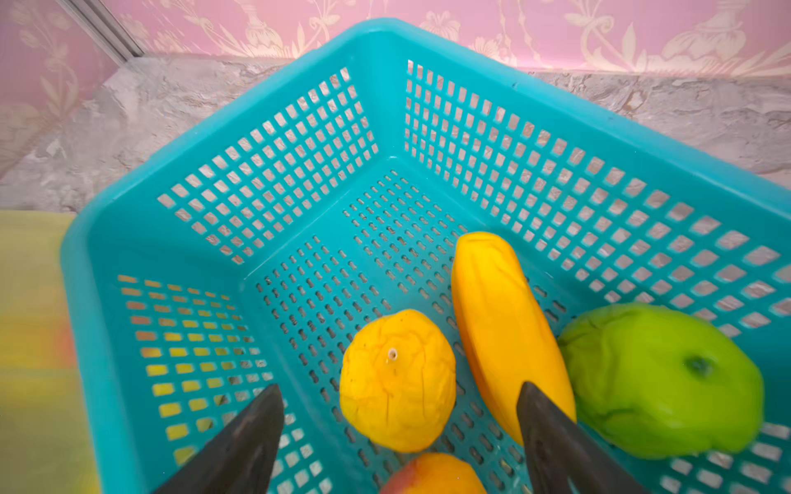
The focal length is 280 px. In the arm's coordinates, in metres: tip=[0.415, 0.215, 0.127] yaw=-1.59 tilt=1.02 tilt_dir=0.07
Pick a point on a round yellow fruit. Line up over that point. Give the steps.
Round yellow fruit: pixel (398, 381)
Going straight down, the gripper lands at: (408, 404)
Offset right in the picture ≈ -0.005 m
Offset up in the picture ≈ 0.009 m
Picture right, in the arm's axes = (cos(yaw), sin(yaw)) = (cos(-1.59), sin(-1.59)) = (-0.019, -1.000)
Picture up, in the arm's axes = (-sin(yaw), cos(yaw)) = (1.000, -0.019)
Move = offset right × picture right + offset up × picture up = -0.005 × (-0.019, -1.000) + 0.009 × (1.000, -0.019) = (0.009, 0.005) m
New position = tip + move = (0.415, 0.215) + (0.009, 0.005) = (0.424, 0.220) m
Length of the move = √(0.009² + 0.005²) = 0.010 m
Already lined up (within 0.02 m)? 0.010 < 0.02, so yes
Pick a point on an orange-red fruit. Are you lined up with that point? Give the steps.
Orange-red fruit: pixel (431, 474)
Going straight down, the gripper lands at: (408, 404)
Offset right in the picture ≈ 0.008 m
Offset up in the picture ≈ -0.028 m
Picture right, in the arm's axes = (cos(yaw), sin(yaw)) = (cos(-1.59), sin(-1.59)) = (-0.019, -1.000)
Picture up, in the arm's axes = (-sin(yaw), cos(yaw)) = (1.000, -0.019)
Move = offset right × picture right + offset up × picture up = 0.008 × (-0.019, -1.000) + (-0.028) × (1.000, -0.019) = (-0.028, -0.007) m
New position = tip + move = (0.415, 0.215) + (-0.028, -0.007) = (0.387, 0.208) m
Length of the move = √((-0.028)² + (-0.007)²) = 0.029 m
Lined up (within 0.02 m)? 0.029 ≥ 0.02, so no
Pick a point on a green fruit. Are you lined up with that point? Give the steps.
Green fruit: pixel (659, 381)
Going straight down, the gripper lands at: (408, 404)
Offset right in the picture ≈ 0.109 m
Offset up in the picture ≈ 0.006 m
Picture right, in the arm's axes = (cos(yaw), sin(yaw)) = (cos(-1.59), sin(-1.59)) = (-0.019, -1.000)
Picture up, in the arm's axes = (-sin(yaw), cos(yaw)) = (1.000, -0.019)
Move = offset right × picture right + offset up × picture up = 0.109 × (-0.019, -1.000) + 0.006 × (1.000, -0.019) = (0.004, -0.109) m
New position = tip + move = (0.415, 0.215) + (0.004, -0.109) = (0.419, 0.106) m
Length of the move = √(0.004² + (-0.109)²) = 0.109 m
Lined up (within 0.02 m)? 0.109 ≥ 0.02, so no
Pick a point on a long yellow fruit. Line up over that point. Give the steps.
Long yellow fruit: pixel (505, 316)
Going straight down, the gripper lands at: (408, 404)
Offset right in the picture ≈ 0.055 m
Offset up in the picture ≈ 0.041 m
Picture right, in the arm's axes = (cos(yaw), sin(yaw)) = (cos(-1.59), sin(-1.59)) = (-0.019, -1.000)
Picture up, in the arm's axes = (-sin(yaw), cos(yaw)) = (1.000, -0.019)
Move = offset right × picture right + offset up × picture up = 0.055 × (-0.019, -1.000) + 0.041 × (1.000, -0.019) = (0.040, -0.056) m
New position = tip + move = (0.415, 0.215) + (0.040, -0.056) = (0.455, 0.159) m
Length of the move = √(0.040² + (-0.056)²) = 0.069 m
Already lined up (within 0.02 m)? 0.069 ≥ 0.02, so no
